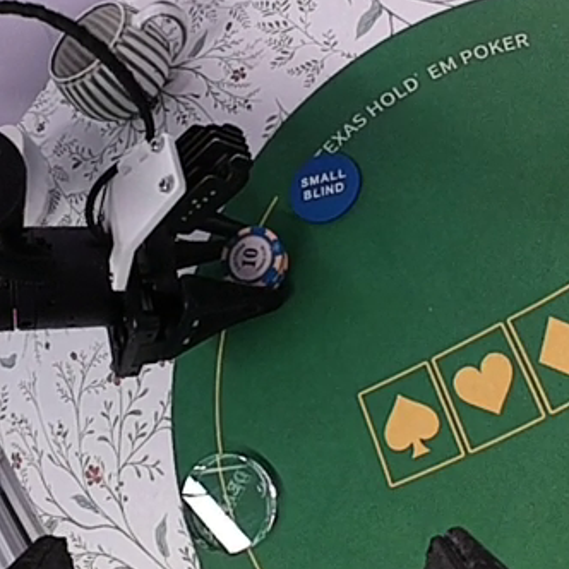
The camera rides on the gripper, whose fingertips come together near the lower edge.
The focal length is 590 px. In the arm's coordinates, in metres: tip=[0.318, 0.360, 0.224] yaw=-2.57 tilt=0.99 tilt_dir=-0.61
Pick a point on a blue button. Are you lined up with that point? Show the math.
Blue button: at (326, 187)
Where the gripper would land if lowered vertically: (466, 522)
Gap right in the image ≈ -0.058 m
Gap up in the image ≈ 0.208 m
Image right, in the arm's axes = (cos(yaw), sin(yaw)) = (cos(-2.57), sin(-2.57)) = (-0.841, -0.541)
Image up, in the arm's axes = (-sin(yaw), cos(yaw)) = (0.541, -0.841)
Move = gap right × image right + gap up × image up = -0.058 × (-0.841, -0.541) + 0.208 × (0.541, -0.841) = (0.161, -0.144) m
Target = tip + move = (0.318, 0.360) + (0.161, -0.144) = (0.479, 0.216) m
Length of the move = √(0.161² + (-0.144)²) = 0.216 m
Lined up (within 0.02 m)? 0.216 ≥ 0.02, so no
